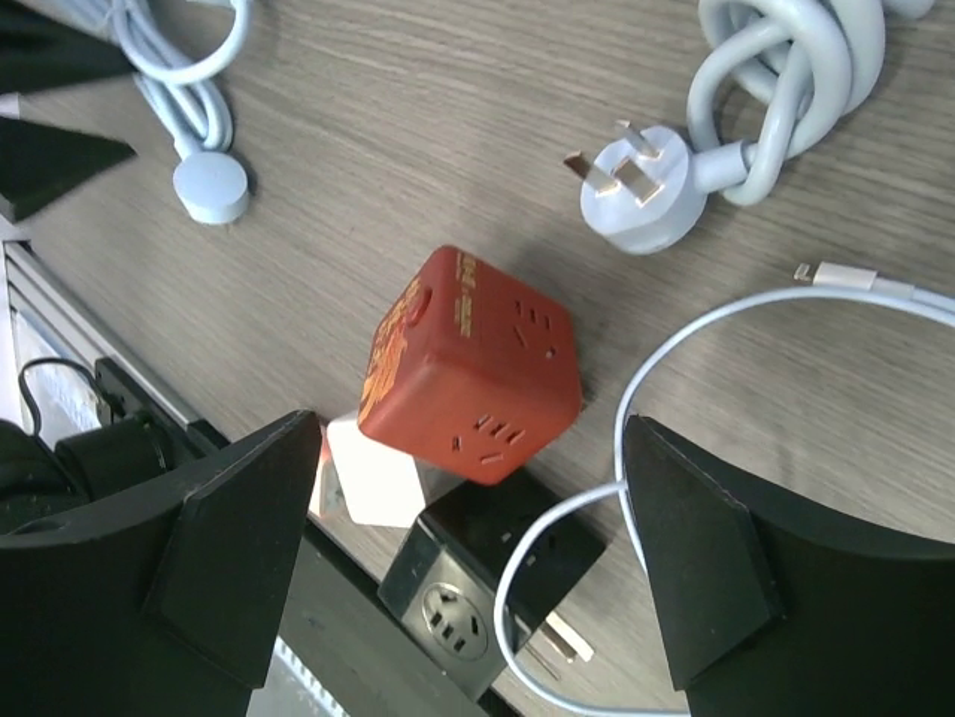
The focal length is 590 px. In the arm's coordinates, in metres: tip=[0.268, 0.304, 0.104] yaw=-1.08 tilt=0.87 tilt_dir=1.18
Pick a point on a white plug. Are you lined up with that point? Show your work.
White plug: pixel (648, 185)
Where the gripper would land if lowered straight down: (560, 386)
Error right in the image ≈ 0.020 m
Error up in the image ≈ 0.062 m
Image right, in the arm's axes = (cos(yaw), sin(yaw)) = (cos(-1.08), sin(-1.08)) = (0.471, -0.882)
Image up, in the arm's axes = (-sin(yaw), cos(yaw)) = (0.882, 0.471)
Move = error right · image right + error up · image up = 0.020 · (0.471, -0.882) + 0.062 · (0.882, 0.471) = (0.064, 0.012) m
Target = tip + move = (0.268, 0.304) + (0.064, 0.012) = (0.332, 0.316) m
Length of the move = √(0.064² + 0.012²) = 0.065 m
Lined up (within 0.02 m)? 0.065 ≥ 0.02, so no
